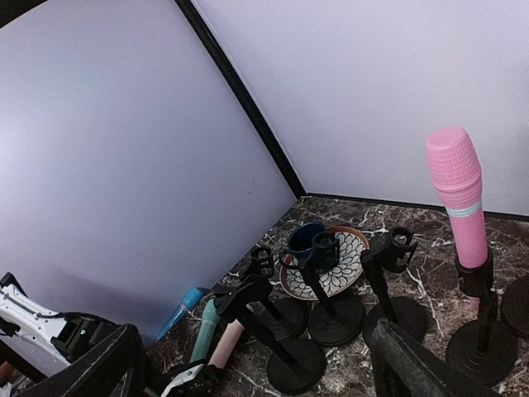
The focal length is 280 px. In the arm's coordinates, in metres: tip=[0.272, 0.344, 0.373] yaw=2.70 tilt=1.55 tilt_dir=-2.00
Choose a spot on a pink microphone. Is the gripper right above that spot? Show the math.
Pink microphone: at (452, 157)
Where the gripper would land: below the image
Offset right in the image: about 0.144 m
Offset up in the image: about 0.109 m
Image right, in the arm's axes = (cos(yaw), sin(yaw)) = (cos(2.70), sin(2.70)) = (-0.904, 0.427)
Image up, in the arm's axes = (-sin(yaw), cos(yaw)) = (-0.427, -0.904)
Move = offset right * image right + offset up * image up = 0.144 * (-0.904, 0.427) + 0.109 * (-0.427, -0.904) = (-0.177, -0.037) m
New position = tip + move = (0.272, 0.344) + (-0.177, -0.037) = (0.095, 0.307) m
Length of the move = sqrt((-0.177)^2 + (-0.037)^2) = 0.181 m
Lined up (within 0.02 m)? 0.181 >= 0.02, so no
